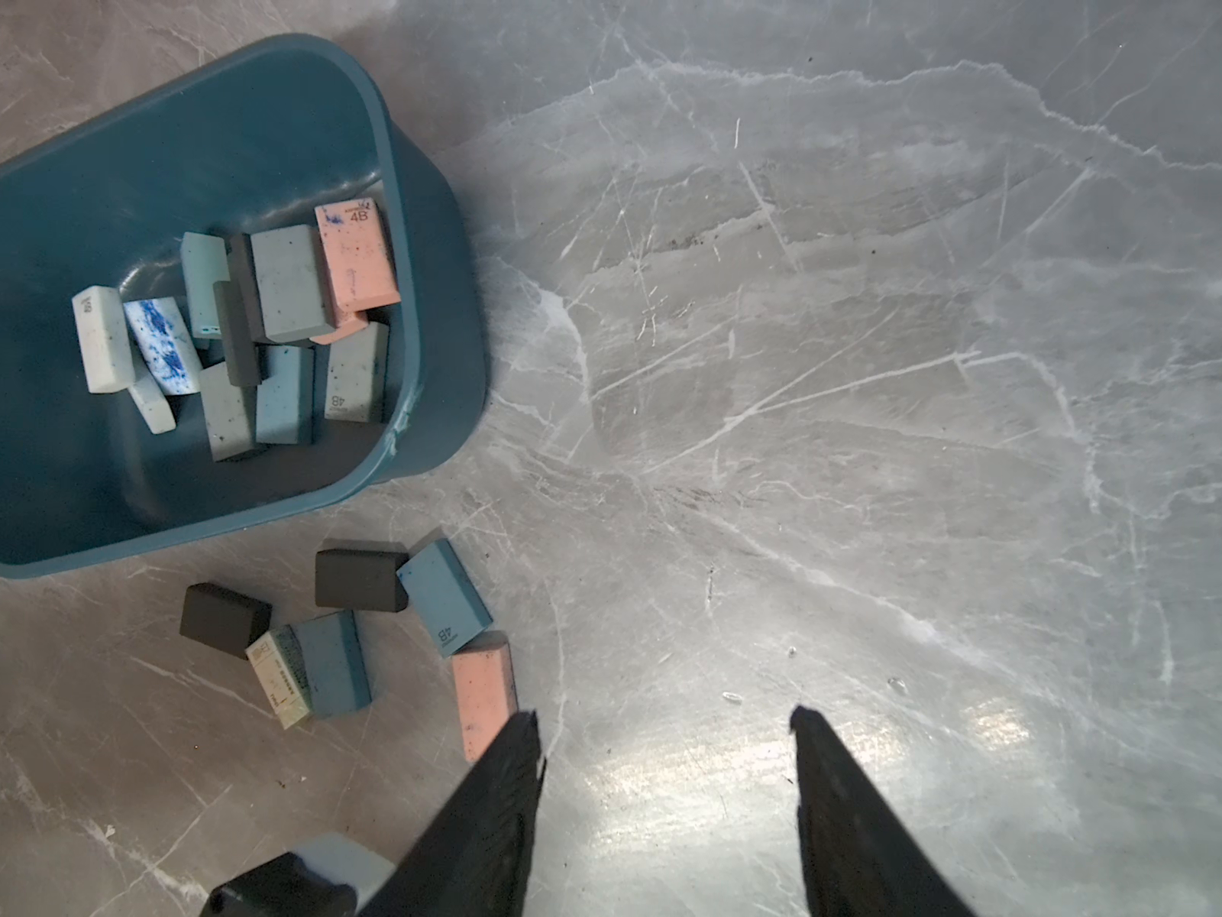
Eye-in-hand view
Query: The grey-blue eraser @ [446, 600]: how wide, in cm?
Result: 2.8 centimeters
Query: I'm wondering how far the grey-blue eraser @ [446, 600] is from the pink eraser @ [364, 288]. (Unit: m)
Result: 0.133 meters
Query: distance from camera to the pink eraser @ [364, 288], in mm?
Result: 225 millimeters
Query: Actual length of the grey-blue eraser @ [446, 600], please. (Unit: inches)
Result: 1.7 inches
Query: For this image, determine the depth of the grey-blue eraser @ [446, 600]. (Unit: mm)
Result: 233 millimeters
